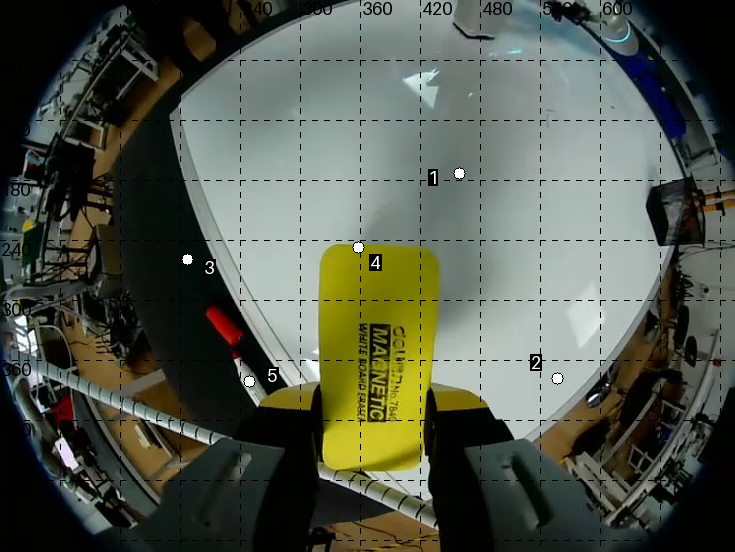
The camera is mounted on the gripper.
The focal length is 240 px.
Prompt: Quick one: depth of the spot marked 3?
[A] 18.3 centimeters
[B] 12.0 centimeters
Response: A

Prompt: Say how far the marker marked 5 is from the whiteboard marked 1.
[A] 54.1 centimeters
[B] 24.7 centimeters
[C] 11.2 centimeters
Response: B

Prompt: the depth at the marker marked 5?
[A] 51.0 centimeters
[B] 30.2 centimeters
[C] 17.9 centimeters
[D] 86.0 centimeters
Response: C

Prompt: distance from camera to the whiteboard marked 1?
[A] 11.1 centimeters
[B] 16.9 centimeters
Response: B

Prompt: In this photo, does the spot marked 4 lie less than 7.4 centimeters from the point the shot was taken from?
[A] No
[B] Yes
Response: A

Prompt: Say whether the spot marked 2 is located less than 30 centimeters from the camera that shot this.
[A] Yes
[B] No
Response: A

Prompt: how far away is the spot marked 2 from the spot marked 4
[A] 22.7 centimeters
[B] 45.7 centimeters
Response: A

